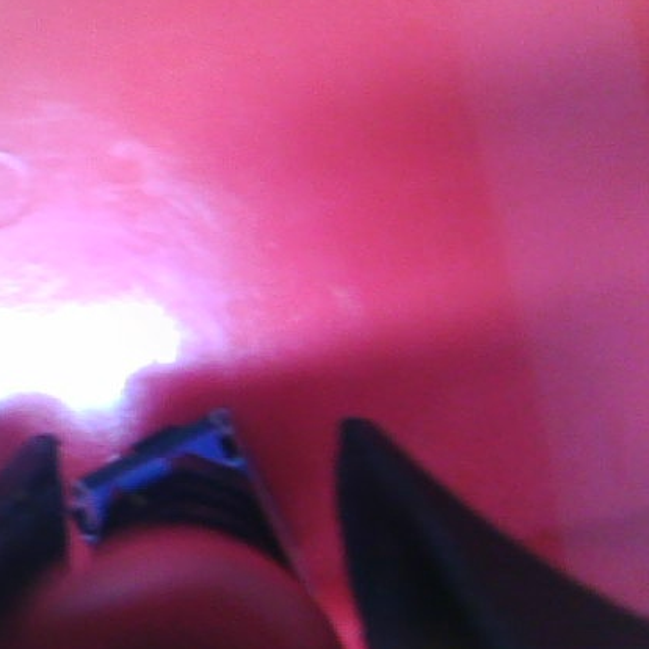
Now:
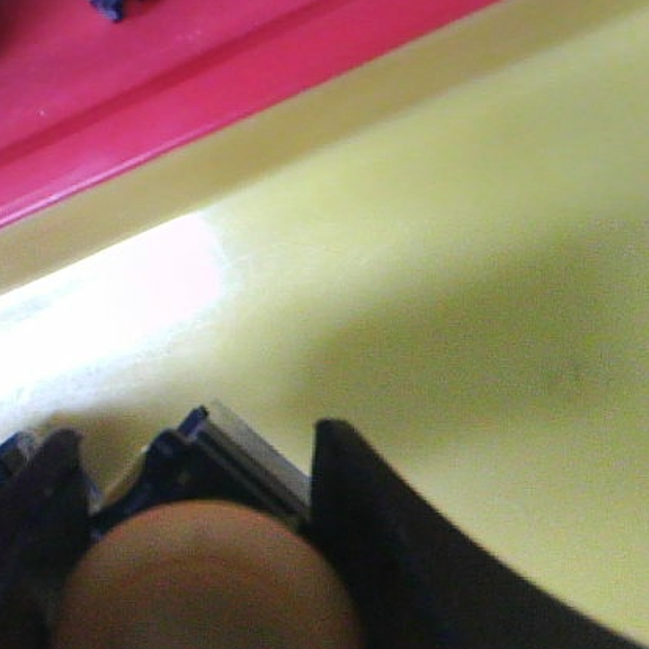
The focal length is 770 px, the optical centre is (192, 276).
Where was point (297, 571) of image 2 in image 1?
moved
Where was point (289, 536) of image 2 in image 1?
moved
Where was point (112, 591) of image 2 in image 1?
moved
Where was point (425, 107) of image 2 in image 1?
out of view
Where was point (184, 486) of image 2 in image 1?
moved
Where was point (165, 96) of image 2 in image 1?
out of view
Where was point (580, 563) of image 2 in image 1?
out of view
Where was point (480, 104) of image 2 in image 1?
out of view
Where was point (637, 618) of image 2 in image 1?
out of view
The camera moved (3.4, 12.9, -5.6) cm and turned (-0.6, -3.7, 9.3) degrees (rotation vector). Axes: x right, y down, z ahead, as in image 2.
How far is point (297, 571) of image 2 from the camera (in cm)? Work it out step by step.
In image 1: it moved, so can't triangulate
Estimated depth ≈ 9.2 cm
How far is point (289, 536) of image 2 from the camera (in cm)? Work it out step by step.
In image 1: it moved, so can't triangulate
Estimated depth ≈ 9.5 cm
